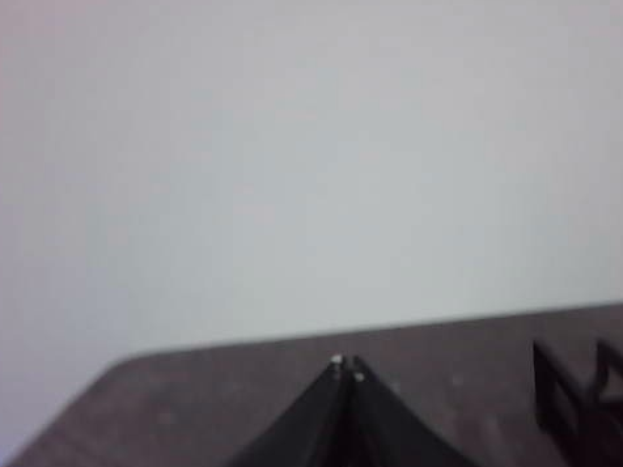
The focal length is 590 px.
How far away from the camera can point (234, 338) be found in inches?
32.80

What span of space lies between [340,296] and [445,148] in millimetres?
244

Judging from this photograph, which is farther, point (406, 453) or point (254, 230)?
point (254, 230)

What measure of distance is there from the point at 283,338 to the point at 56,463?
333 millimetres

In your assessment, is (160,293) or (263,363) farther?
(160,293)

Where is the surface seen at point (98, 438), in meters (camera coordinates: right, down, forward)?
(-0.213, 0.207, 0.606)

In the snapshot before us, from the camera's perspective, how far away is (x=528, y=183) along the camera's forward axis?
2.562ft

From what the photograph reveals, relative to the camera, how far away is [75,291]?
832 millimetres

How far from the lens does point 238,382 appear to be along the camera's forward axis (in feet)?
2.28

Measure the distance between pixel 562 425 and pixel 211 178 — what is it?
0.53 metres

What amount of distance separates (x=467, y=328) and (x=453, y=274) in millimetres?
81

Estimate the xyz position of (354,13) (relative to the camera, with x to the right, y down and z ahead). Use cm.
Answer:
(5.4, -27.7, 76.1)

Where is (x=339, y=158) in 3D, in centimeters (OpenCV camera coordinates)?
(3.7, -9.9, 78.9)

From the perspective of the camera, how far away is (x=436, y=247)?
79.9 centimetres

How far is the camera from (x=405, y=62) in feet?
2.51

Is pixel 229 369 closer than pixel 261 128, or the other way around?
pixel 229 369

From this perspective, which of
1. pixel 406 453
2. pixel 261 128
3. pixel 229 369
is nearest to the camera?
pixel 406 453

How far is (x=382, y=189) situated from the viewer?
0.79 m

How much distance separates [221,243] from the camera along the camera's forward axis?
813mm

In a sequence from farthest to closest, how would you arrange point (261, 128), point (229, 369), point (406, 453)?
1. point (261, 128)
2. point (229, 369)
3. point (406, 453)

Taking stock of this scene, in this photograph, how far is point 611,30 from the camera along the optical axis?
745mm

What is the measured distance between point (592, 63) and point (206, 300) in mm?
596

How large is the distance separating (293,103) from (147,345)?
0.39 m
